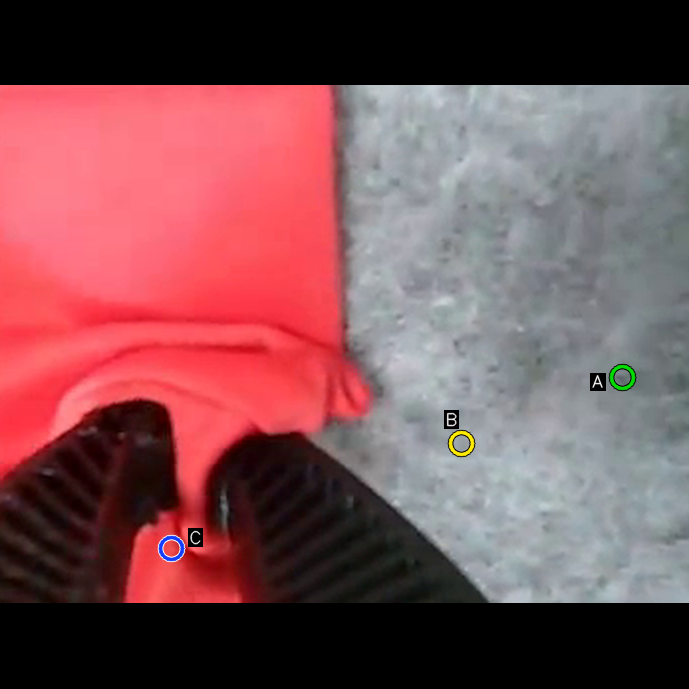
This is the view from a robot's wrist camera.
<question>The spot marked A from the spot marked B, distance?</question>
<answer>0.9 inches</answer>
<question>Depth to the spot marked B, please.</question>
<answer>4.9 inches</answer>
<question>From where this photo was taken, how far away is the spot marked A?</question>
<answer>4.7 inches</answer>
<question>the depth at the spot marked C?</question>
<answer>5.0 inches</answer>
